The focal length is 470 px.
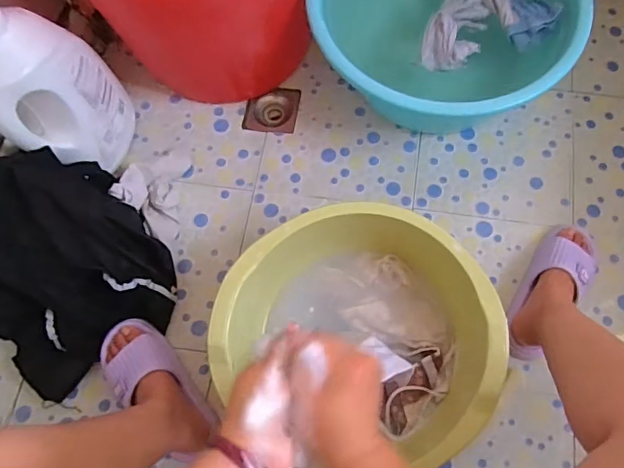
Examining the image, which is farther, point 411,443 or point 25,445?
point 411,443

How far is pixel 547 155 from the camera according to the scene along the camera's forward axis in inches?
33.15

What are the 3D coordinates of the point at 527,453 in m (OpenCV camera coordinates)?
(0.344, 0.349, 0.703)

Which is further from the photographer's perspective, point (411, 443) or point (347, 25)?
point (347, 25)

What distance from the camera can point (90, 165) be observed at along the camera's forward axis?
85.2cm

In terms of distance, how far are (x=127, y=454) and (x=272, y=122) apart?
2.026 feet

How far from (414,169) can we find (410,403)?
42.0 cm

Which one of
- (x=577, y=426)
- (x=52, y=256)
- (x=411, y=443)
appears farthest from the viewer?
(x=52, y=256)

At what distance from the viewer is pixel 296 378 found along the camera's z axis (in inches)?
14.08

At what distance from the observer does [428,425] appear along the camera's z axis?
67.7cm

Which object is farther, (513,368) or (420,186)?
(420,186)

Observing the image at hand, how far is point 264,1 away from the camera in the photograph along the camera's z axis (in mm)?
733

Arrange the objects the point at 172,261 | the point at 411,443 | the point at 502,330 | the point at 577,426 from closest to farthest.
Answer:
the point at 577,426 < the point at 502,330 < the point at 411,443 < the point at 172,261

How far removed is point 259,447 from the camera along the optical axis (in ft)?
1.087

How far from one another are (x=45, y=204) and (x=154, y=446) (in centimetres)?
36.8

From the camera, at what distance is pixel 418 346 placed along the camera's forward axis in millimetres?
718

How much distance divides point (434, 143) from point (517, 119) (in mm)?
168

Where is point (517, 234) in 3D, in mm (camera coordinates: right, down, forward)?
(376, 1, 815)

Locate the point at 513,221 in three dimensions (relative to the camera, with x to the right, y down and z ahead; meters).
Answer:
(0.372, -0.023, 0.825)

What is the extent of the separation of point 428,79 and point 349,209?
1.353ft

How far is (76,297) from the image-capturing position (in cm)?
77.1

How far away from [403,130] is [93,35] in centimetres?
62.4

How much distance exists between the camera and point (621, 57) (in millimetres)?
883
